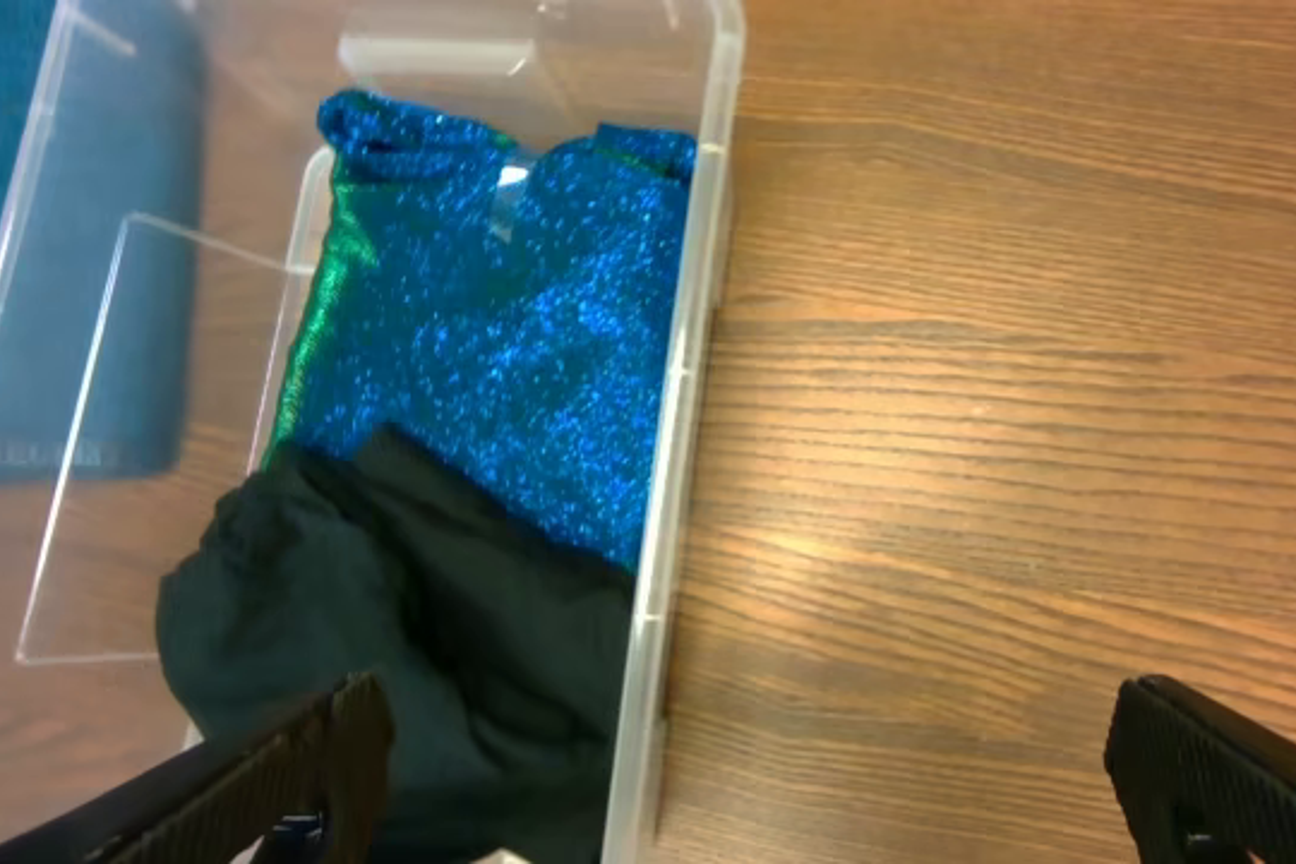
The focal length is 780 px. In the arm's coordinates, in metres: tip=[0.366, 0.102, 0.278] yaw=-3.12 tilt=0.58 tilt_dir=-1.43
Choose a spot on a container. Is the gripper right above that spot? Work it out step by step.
Container: at (128, 421)
Spot straight below the gripper: (798, 588)
Offset right in the image ≈ -0.343 m
Offset up in the image ≈ 0.080 m
Image right, in the arm's axes = (cos(yaw), sin(yaw)) = (cos(-3.12), sin(-3.12)) = (-1.000, -0.022)
Image up, in the arm's axes = (-sin(yaw), cos(yaw)) = (0.022, -1.000)
Move = offset right · image right + offset up · image up = -0.343 · (-1.000, -0.022) + 0.080 · (0.022, -1.000) = (0.345, -0.072) m
Target = tip + move = (0.366, 0.102) + (0.345, -0.072) = (0.711, 0.030) m
Distance to move = √(0.345² + (-0.072)²) = 0.352 m
Lined up (within 0.02 m)? 0.352 ≥ 0.02, so no
